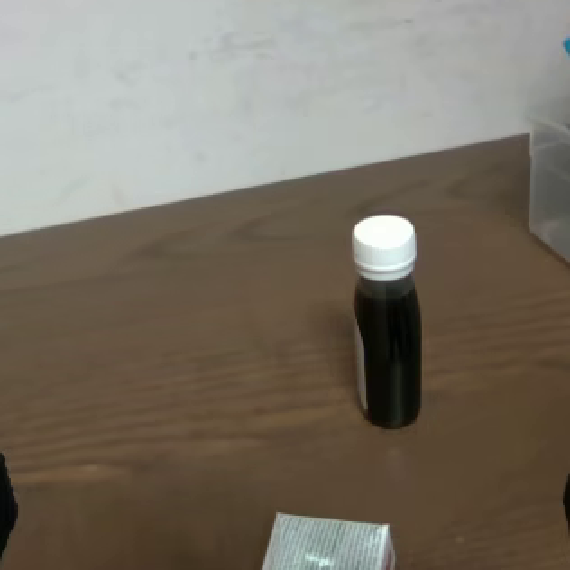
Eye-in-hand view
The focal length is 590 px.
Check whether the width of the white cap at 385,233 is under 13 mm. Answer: no
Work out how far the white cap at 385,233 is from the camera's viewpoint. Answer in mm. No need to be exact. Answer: 277
